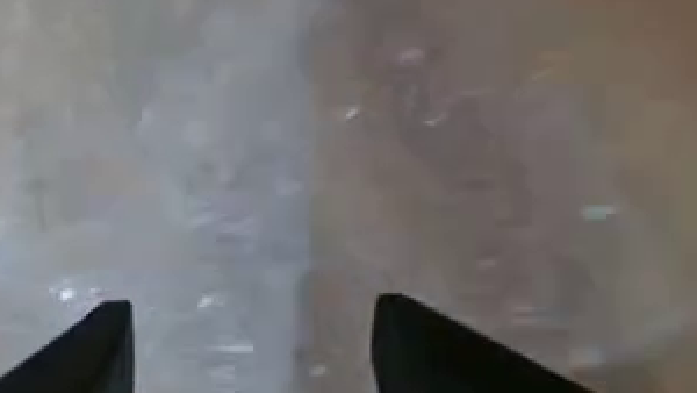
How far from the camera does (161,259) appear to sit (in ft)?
0.462

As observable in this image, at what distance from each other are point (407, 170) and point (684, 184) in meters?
0.041

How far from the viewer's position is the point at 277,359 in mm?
135

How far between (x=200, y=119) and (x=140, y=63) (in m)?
0.018

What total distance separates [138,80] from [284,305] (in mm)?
54

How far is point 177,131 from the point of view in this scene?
0.472ft

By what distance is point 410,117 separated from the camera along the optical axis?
13.6 centimetres

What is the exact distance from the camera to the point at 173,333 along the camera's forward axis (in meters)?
0.139

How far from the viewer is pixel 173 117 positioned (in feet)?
0.474

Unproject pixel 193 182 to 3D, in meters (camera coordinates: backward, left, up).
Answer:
(-0.142, 0.030, 0.003)

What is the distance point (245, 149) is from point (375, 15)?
3.4cm

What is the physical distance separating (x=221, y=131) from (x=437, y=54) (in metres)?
0.041

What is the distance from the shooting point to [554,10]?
0.134 m

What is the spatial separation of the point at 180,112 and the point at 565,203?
0.231 ft

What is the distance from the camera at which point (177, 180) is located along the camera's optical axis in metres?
0.142

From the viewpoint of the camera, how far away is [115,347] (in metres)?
0.080

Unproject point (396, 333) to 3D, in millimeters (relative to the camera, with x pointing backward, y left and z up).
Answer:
(-100, -6, -18)

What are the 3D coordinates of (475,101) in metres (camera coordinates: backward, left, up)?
(-0.135, -0.021, 0.016)
